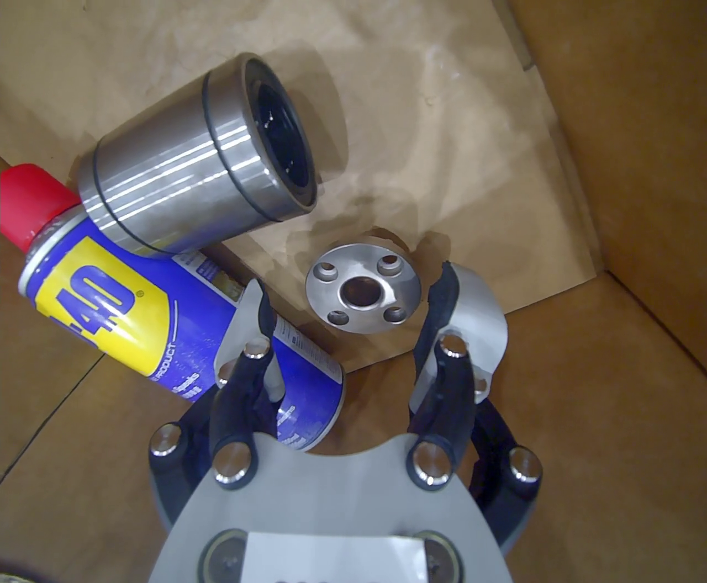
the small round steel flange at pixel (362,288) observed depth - 13.7 centimeters.
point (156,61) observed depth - 10.1 centimeters.
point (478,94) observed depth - 9.8 centimeters.
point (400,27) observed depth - 9.0 centimeters.
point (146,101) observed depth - 11.0 centimeters.
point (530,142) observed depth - 10.5 centimeters.
